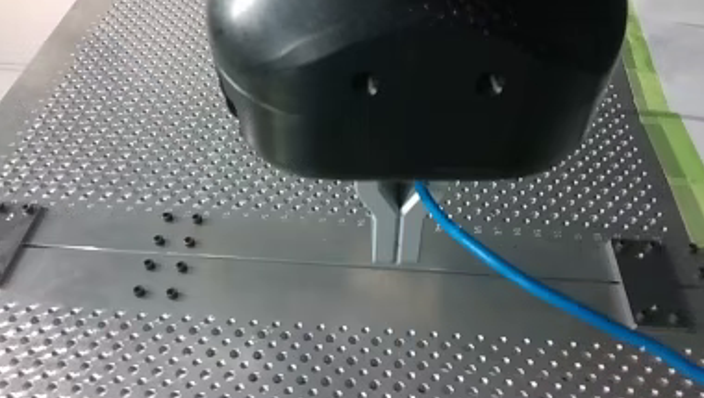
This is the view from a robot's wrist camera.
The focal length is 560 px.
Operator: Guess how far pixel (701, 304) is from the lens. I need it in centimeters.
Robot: Approximately 51.6 centimeters.
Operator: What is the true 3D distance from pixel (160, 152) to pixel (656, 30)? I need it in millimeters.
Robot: Approximately 721 millimeters.
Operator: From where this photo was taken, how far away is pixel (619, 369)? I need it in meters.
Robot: Approximately 0.471 meters.
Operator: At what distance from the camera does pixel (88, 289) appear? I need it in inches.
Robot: Approximately 20.3 inches.
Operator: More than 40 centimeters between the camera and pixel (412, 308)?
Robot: Yes.
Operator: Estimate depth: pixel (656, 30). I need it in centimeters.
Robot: Approximately 83.9 centimeters.
